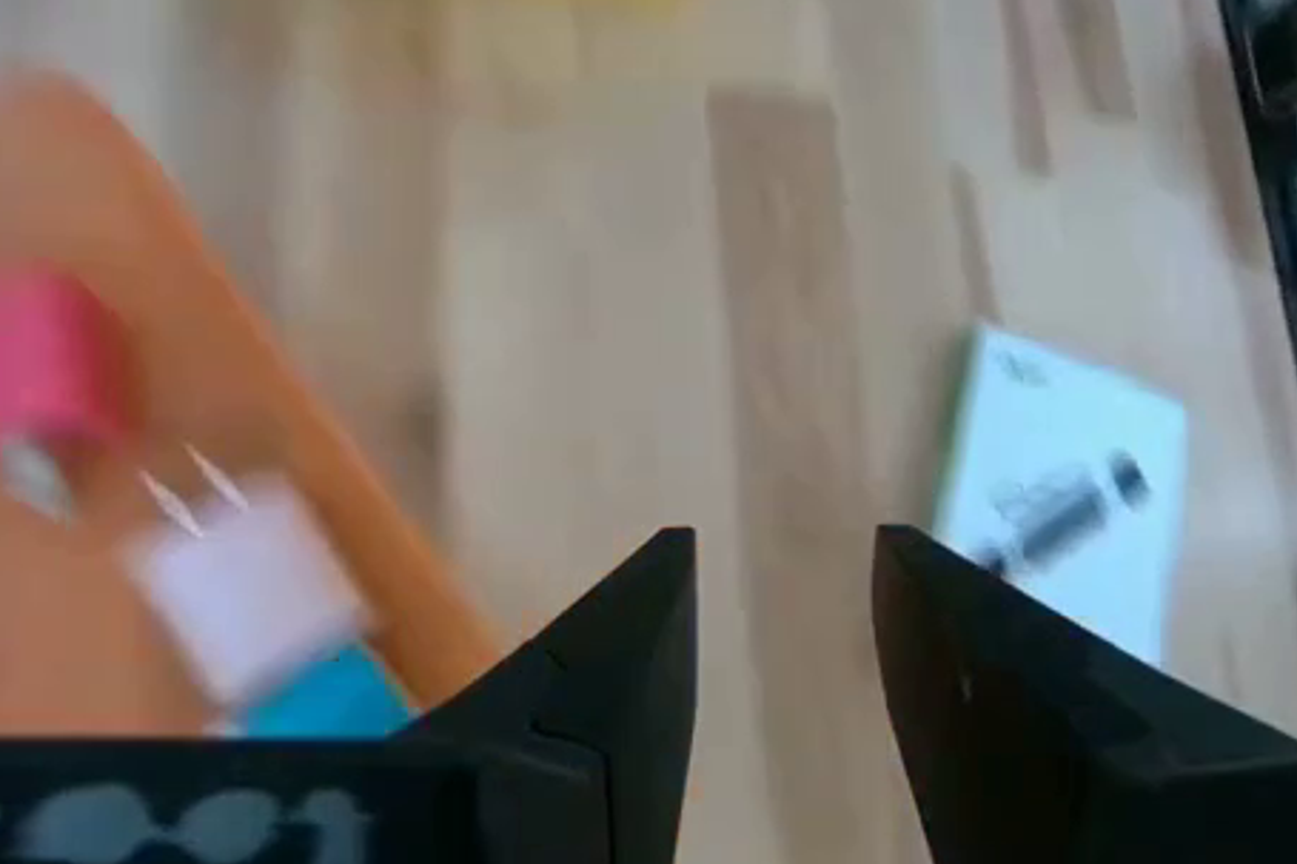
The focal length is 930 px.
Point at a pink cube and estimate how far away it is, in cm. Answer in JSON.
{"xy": [24, 329], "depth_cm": 22.1}
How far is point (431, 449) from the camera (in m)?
0.27
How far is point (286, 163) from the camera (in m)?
0.28
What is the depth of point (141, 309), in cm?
25.9
